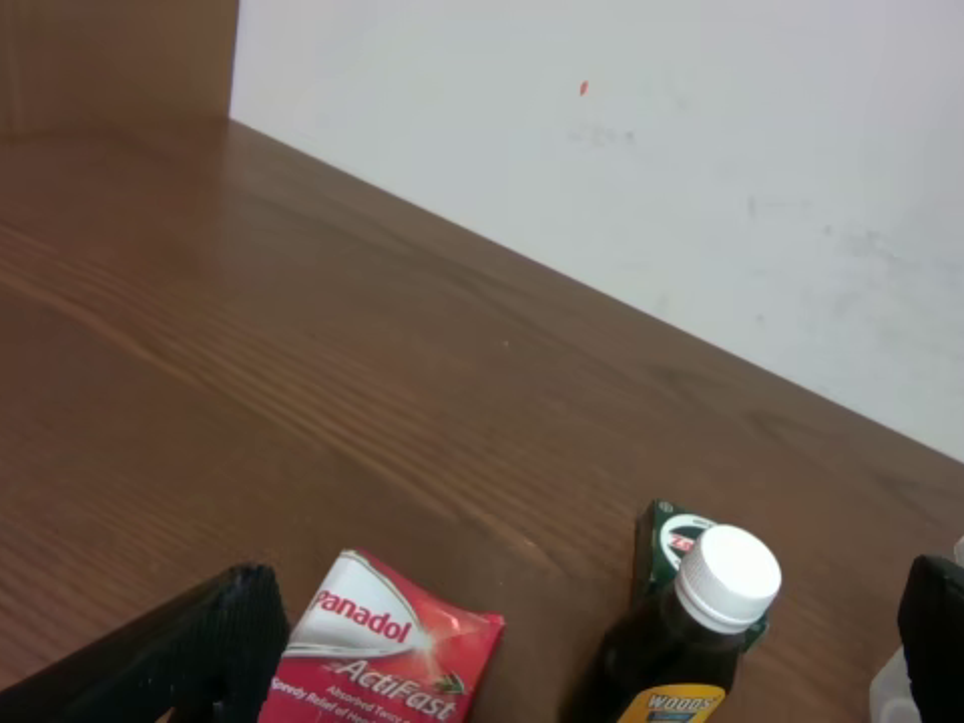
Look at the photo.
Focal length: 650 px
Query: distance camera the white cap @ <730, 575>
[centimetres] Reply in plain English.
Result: The depth is 20.4 cm.
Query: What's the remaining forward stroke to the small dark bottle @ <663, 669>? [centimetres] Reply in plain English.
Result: It's 7.8 cm.
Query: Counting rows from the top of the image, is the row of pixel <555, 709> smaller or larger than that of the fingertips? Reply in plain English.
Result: The row number is larger for pixel <555, 709>.
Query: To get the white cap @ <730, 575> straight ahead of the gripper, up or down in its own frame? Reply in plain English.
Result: It's down in the gripper's frame.
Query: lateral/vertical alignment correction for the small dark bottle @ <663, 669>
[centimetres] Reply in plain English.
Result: Roughly 2.9 cm right and 11.4 cm down.
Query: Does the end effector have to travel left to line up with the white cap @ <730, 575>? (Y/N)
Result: N.
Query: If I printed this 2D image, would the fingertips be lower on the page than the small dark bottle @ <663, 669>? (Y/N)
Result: N.
